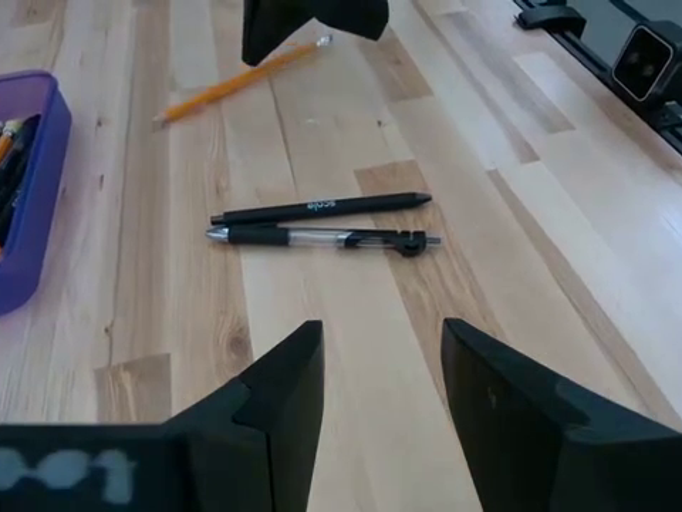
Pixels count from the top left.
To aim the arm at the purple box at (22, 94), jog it 268 millimeters left and 56 millimeters up.
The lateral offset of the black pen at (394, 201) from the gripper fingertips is 21 millimeters right.
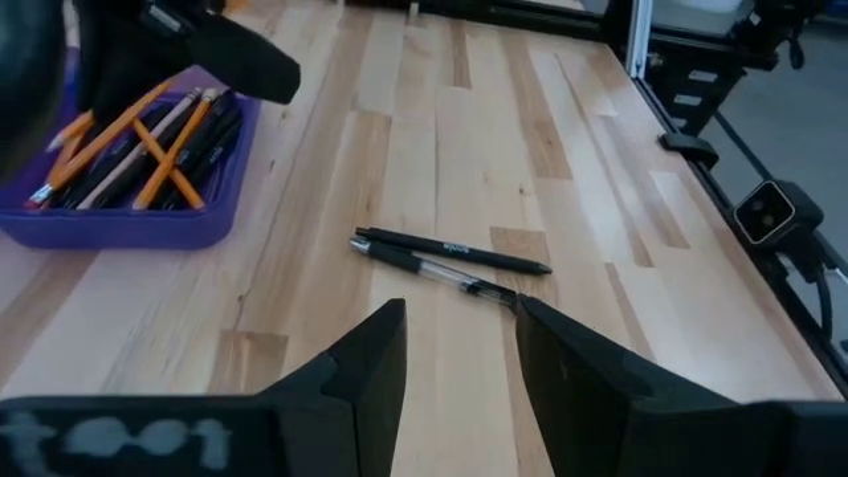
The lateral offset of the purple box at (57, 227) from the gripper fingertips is 228 millimeters left.
